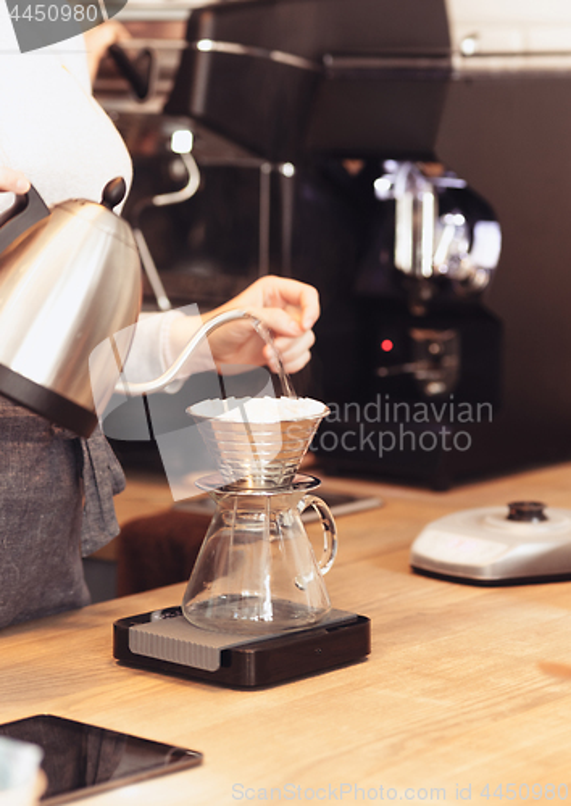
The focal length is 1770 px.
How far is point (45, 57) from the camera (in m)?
1.418
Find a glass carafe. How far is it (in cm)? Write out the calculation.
Position in the image: (260, 561)
Edges: (229, 632), (299, 476)
Size in the image = √((299 - 229)² + (632 - 476)²) = 171 px
Actual size ≈ 13.1 cm
Distance from the camera = focal length × actual size / size in the image = 1770 × 13.1 / 171 = 135.6 cm
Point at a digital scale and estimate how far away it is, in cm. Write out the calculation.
Position in the image: (239, 650)
Edges: (113, 647), (368, 650)
Size in the image = √((368 - 113)² + (650 - 647)²) = 255 px
Actual size ≈ 19.3 cm
Distance from the camera = focal length × actual size / size in the image = 1770 × 19.3 / 255 = 134.0 cm
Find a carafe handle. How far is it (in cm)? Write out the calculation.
Position in the image: (326, 529)
Edges: (313, 495), (329, 568)
Size in the image = √((329 - 313)² + (568 - 495)²) = 75 px
Actual size ≈ 5.8 cm
Distance from the camera = focal length × actual size / size in the image = 1770 × 5.8 / 75 = 136.9 cm
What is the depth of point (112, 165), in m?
1.465
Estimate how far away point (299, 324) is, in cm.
151.1
